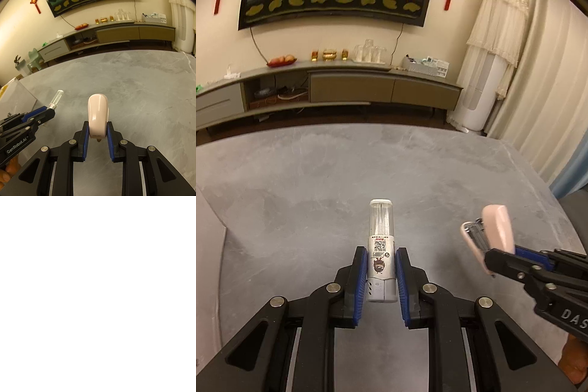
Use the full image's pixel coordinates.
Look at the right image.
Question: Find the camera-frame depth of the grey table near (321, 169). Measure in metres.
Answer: Roughly 0.238 m from the viewpoint.

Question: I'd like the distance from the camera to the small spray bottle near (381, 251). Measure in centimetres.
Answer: Around 11.9 cm.

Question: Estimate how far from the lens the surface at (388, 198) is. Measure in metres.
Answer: Close to 0.226 m.

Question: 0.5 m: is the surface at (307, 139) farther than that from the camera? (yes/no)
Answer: no

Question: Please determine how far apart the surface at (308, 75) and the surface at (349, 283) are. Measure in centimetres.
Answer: Estimated: 128.4 cm.

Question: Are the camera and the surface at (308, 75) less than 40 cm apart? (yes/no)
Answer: no

